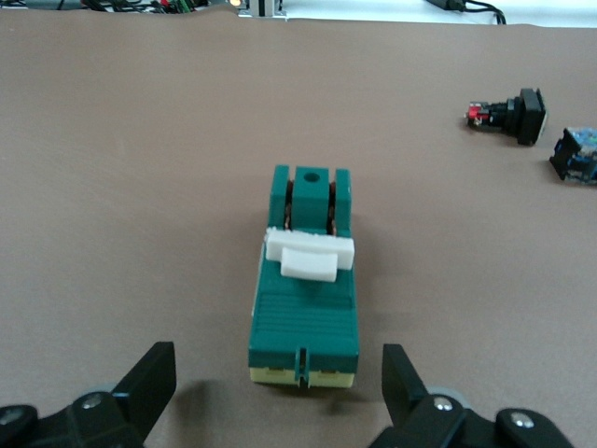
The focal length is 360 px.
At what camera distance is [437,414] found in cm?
10.0

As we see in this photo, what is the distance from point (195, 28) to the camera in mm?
557

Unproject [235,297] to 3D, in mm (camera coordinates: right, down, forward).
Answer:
(-35, 37, 192)

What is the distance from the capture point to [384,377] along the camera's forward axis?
14.3cm

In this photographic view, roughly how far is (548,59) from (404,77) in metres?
0.238

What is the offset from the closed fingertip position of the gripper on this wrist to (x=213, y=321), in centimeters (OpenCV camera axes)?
(-3.4, -1.5, 1.7)

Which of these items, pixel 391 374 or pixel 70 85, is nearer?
pixel 391 374

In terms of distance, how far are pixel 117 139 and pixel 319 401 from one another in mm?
271

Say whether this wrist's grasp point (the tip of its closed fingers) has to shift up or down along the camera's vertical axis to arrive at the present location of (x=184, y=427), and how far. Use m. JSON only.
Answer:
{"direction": "down", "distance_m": 0.018}

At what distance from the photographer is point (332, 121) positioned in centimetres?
34.3

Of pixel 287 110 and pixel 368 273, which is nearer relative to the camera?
pixel 368 273

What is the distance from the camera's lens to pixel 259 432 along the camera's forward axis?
0.472ft

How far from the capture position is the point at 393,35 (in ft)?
1.850

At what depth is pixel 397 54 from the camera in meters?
0.496

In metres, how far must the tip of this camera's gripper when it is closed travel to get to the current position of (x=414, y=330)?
0.070

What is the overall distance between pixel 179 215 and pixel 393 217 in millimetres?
143

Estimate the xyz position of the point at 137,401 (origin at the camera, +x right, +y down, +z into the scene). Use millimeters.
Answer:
(-54, 57, 119)

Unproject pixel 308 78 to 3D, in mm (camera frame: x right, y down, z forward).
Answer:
(8, -174, 420)

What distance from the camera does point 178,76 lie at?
0.413 metres

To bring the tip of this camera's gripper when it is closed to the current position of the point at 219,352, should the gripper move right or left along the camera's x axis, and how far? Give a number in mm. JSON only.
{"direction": "left", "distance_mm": 28}

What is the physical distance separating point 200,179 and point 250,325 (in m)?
0.132

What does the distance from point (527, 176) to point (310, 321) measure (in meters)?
0.239

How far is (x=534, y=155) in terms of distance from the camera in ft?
1.022

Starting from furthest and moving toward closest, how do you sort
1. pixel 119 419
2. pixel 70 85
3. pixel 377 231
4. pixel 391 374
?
pixel 70 85 > pixel 377 231 > pixel 391 374 > pixel 119 419

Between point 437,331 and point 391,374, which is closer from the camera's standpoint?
point 391,374

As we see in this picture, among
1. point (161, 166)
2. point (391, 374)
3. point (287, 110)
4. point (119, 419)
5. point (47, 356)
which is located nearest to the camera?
point (119, 419)
